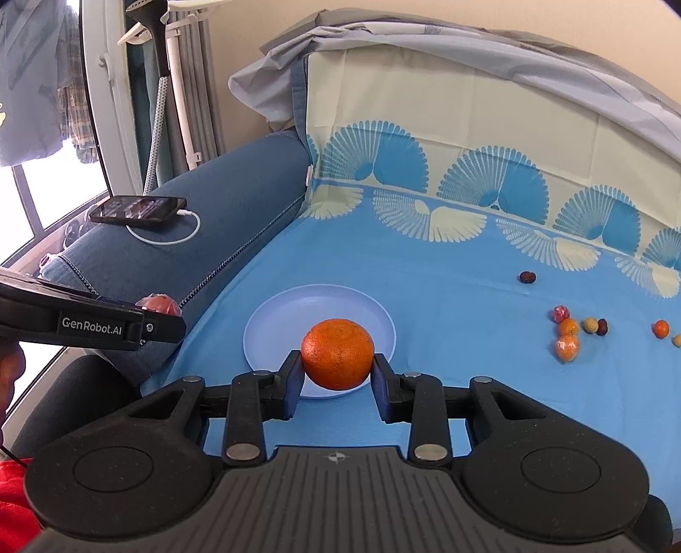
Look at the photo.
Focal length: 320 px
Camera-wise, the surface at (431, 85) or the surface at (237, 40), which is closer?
The surface at (431, 85).
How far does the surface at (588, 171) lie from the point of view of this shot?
Approx. 536mm.
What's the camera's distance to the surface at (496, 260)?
Approx. 568mm.
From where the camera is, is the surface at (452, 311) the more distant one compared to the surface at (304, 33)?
No.
